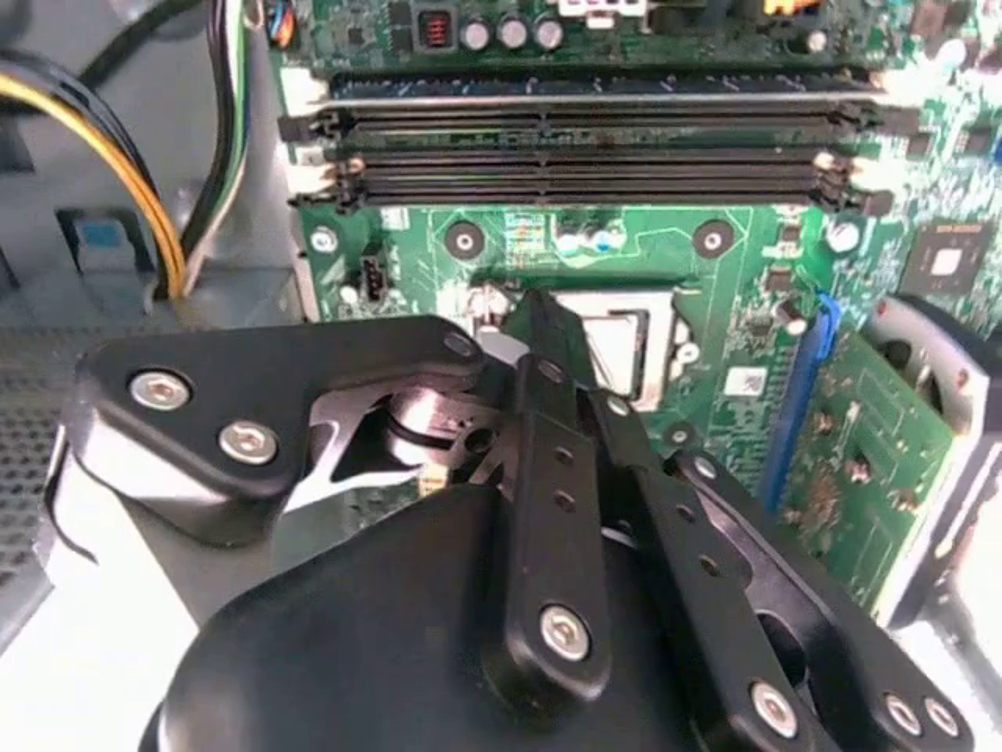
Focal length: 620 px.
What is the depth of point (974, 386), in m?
0.136
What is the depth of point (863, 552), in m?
0.171
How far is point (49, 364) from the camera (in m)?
0.162
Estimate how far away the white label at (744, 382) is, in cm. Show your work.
True span: about 1.4 cm
Opposite edges: (725, 382), (764, 382)
Span in pixels = 764 - 725 = 39 px
Distance from the camera = focal length * true span / span in pixels = 620 * 1.4 / 39 = 22.3 cm
